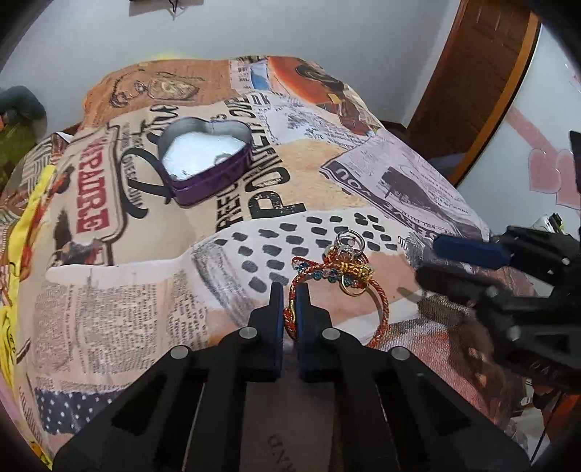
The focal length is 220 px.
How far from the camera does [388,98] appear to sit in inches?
62.87

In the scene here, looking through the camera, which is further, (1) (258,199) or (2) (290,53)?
(2) (290,53)

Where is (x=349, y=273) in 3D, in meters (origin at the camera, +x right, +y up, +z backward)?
(0.037, -0.025, -0.138)

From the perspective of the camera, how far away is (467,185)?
92.6 centimetres

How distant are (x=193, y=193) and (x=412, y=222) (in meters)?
0.215

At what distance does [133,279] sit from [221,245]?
0.078 meters

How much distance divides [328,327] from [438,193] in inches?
12.31

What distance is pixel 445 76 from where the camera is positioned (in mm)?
1197

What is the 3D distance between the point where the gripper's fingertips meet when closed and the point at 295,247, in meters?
0.032

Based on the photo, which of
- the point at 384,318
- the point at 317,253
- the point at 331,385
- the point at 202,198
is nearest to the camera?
the point at 331,385

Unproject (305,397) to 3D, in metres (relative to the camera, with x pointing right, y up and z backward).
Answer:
(0.007, -0.074, -0.081)

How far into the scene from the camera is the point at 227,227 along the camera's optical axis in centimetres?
15.3

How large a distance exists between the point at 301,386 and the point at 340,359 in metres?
0.037

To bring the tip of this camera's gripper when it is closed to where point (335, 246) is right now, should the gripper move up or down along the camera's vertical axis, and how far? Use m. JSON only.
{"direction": "up", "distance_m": 0.026}

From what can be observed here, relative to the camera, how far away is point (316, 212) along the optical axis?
0.561 feet

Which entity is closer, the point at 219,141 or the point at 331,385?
the point at 331,385

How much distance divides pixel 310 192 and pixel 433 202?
0.214m

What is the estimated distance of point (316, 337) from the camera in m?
0.080

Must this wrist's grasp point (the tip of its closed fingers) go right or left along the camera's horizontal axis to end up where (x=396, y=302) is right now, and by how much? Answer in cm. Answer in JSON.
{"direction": "right", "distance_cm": 6.6}

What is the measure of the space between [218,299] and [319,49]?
1.600 m

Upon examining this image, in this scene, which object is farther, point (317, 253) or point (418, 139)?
point (418, 139)

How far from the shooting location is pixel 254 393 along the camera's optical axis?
3.23 inches

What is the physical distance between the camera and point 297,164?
0.206 metres

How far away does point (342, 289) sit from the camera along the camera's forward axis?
0.131 meters

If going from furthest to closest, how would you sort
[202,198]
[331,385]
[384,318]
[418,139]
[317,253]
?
1. [418,139]
2. [202,198]
3. [317,253]
4. [384,318]
5. [331,385]

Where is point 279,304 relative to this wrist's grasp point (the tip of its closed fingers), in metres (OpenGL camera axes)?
(-0.006, 0.002, 0.029)

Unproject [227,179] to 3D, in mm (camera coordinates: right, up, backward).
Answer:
(-62, 53, -207)
